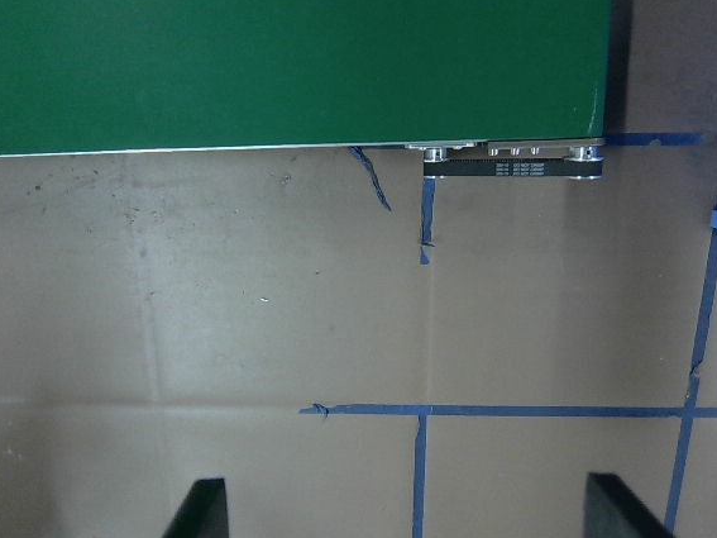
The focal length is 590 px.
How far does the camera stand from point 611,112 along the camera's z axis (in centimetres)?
46.1

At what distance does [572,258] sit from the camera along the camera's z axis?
493mm

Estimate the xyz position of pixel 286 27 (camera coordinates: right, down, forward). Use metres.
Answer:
(-0.048, -0.159, 0.390)

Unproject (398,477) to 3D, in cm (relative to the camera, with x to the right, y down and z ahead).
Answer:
(3.8, 19.8, 55.5)

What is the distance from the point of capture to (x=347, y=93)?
398mm

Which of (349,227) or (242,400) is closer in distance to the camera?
(349,227)

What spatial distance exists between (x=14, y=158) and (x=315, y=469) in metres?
0.381

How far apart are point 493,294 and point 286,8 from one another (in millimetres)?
278

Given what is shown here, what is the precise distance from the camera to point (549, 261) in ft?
1.624

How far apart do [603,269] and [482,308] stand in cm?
10.6

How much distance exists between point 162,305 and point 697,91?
472 mm

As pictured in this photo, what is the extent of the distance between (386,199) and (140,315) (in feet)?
0.794

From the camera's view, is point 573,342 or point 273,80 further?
point 573,342

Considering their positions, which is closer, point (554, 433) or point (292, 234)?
point (292, 234)

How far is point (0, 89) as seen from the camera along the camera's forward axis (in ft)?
1.345

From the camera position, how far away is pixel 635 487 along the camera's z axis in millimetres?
546

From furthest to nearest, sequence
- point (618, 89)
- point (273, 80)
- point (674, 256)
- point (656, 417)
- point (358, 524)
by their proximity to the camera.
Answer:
point (358, 524)
point (656, 417)
point (674, 256)
point (618, 89)
point (273, 80)

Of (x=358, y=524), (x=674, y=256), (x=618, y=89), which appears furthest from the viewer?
(x=358, y=524)

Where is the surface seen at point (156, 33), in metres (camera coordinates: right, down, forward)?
(-0.135, -0.157, 0.395)

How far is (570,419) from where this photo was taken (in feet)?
1.742

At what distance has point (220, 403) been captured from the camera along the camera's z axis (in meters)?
0.544

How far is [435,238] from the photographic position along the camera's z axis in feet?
1.622

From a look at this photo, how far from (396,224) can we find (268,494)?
0.954 feet
